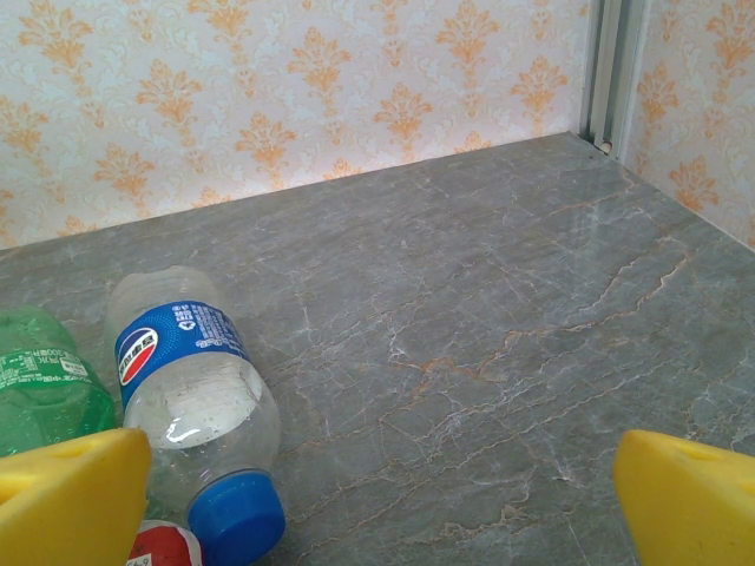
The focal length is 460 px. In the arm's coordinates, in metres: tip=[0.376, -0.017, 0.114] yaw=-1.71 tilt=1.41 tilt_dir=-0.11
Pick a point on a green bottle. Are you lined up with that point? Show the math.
Green bottle: at (53, 397)
Spot straight below the gripper: below the image
Gap right in the image ≈ -0.146 m
Gap up in the image ≈ 0.070 m
Image right, in the arm's axes = (cos(yaw), sin(yaw)) = (cos(-1.71), sin(-1.71)) = (-0.139, -0.990)
Image up, in the arm's axes = (-sin(yaw), cos(yaw)) = (0.990, -0.139)
Move = gap right × image right + gap up × image up = -0.146 × (-0.139, -0.990) + 0.070 × (0.990, -0.139) = (0.090, 0.135) m
Goal = tip + move = (0.376, -0.017) + (0.090, 0.135) = (0.466, 0.118) m
Distance to move = √(0.090² + 0.135²) = 0.162 m
Lined up (within 0.02 m)? 0.162 ≥ 0.02, so no
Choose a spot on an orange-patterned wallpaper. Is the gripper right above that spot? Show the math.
Orange-patterned wallpaper: at (145, 109)
Spot straight below the gripper: below the image
Gap right in the image ≈ -0.226 m
Gap up in the image ≈ 0.386 m
Image right, in the arm's axes = (cos(yaw), sin(yaw)) = (cos(-1.71), sin(-1.71)) = (-0.139, -0.990)
Image up, in the arm's axes = (-sin(yaw), cos(yaw)) = (0.990, -0.139)
Move = gap right × image right + gap up × image up = -0.226 × (-0.139, -0.990) + 0.386 × (0.990, -0.139) = (0.414, 0.170) m
Goal = tip + move = (0.376, -0.017) + (0.414, 0.170) = (0.790, 0.153) m
Distance to move = √(0.414² + 0.170²) = 0.448 m
Lined up (within 0.02 m)? 0.448 ≥ 0.02, so no
